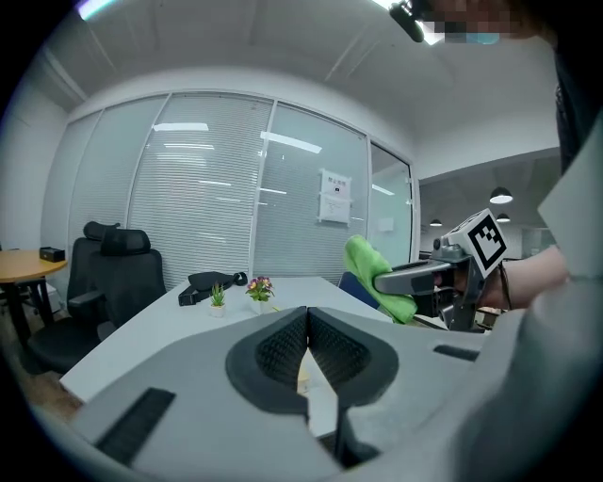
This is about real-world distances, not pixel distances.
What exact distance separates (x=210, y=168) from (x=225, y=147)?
0.209 m

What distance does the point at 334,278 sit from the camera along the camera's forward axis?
126.6cm

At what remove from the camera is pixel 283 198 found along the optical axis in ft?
3.617

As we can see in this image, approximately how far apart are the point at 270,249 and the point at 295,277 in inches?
11.54

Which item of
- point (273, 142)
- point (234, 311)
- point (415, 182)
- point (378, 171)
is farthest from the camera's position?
point (415, 182)

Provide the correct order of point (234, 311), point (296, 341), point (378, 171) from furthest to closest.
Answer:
1. point (378, 171)
2. point (234, 311)
3. point (296, 341)

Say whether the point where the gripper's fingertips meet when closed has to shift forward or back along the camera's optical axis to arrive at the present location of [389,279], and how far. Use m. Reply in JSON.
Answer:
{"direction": "forward", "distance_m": 0.052}

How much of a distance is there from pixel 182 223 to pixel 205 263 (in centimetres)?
34.2

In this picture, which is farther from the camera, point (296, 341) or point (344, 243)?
point (344, 243)

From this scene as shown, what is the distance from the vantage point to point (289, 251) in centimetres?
113.3

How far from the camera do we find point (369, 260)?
0.188 meters

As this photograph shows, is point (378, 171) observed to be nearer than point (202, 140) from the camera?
No

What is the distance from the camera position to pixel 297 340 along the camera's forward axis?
0.088 meters

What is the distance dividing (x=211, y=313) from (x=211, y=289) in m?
0.256

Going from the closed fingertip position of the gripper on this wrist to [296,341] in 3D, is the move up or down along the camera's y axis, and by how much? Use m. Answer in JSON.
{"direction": "down", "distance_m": 0.019}

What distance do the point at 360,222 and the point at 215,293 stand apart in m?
1.313

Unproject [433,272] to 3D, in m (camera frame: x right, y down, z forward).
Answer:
(0.151, 0.039, 0.128)

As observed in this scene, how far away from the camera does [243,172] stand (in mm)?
989

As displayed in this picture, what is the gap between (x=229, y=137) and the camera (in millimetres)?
931

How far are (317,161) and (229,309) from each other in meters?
1.276

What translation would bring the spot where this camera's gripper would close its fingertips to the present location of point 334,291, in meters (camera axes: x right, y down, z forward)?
(0.192, 0.278, 0.741)

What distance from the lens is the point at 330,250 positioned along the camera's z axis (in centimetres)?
124.8

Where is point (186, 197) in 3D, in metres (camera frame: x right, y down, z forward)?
(-0.863, -0.308, 0.852)

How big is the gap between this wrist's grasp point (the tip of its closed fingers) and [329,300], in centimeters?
66.9

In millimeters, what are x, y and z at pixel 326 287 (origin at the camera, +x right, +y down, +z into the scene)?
(155, 326, 912)

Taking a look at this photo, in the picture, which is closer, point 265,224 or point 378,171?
point 265,224

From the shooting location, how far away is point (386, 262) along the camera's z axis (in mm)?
186
